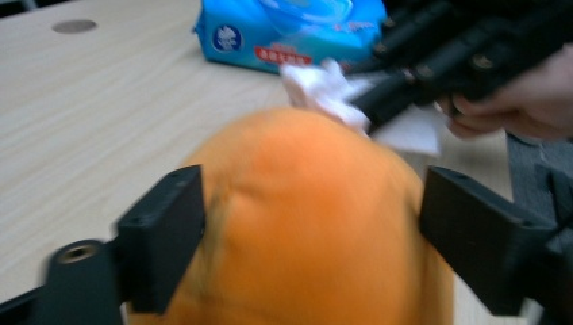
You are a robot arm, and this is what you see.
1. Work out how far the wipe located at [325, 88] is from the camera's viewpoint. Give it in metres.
0.132 metres
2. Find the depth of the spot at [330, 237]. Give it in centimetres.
10.0 centimetres
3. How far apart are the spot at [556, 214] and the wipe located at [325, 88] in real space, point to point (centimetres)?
140.8 centimetres
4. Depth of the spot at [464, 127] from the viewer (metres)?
0.196 metres
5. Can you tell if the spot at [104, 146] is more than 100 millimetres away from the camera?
yes
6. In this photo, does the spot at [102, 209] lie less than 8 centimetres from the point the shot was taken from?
no
